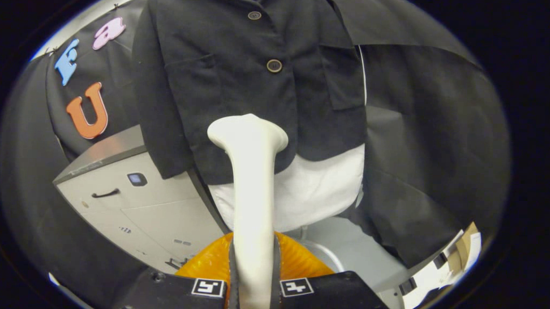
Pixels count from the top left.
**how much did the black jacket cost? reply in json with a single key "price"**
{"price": "can't tell from the photo"}

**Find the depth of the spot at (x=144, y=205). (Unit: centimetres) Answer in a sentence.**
Its depth is about 31.5 cm.

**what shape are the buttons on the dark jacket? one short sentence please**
they're round.

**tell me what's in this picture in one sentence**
a gripper holds a white tube-like object with a flared end up in front of a hanging black jacket with white fabric below it, with a grey box-like unit and some colorful letters off to the left.

